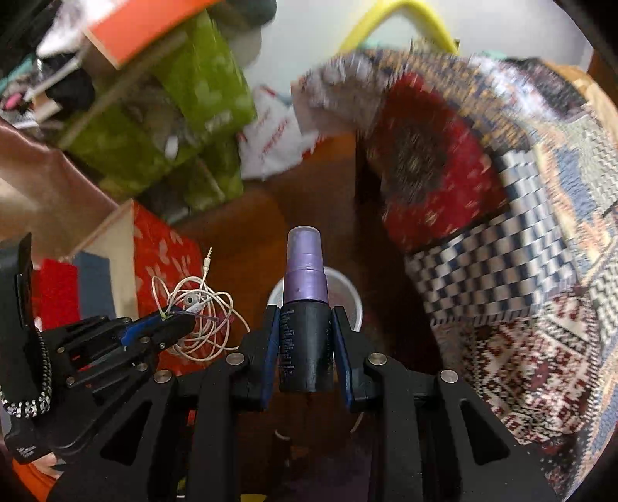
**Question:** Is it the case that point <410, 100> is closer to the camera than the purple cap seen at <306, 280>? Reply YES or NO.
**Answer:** NO

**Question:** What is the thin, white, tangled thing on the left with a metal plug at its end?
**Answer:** A coiled audio cable

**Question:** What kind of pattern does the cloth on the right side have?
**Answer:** It is a patchwork of different prints, including checks and florals.

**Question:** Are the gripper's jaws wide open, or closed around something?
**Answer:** They are closed around an object.

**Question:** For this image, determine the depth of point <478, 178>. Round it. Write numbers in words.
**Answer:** eighteen centimetres

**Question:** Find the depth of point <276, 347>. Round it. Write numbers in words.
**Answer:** ten centimetres

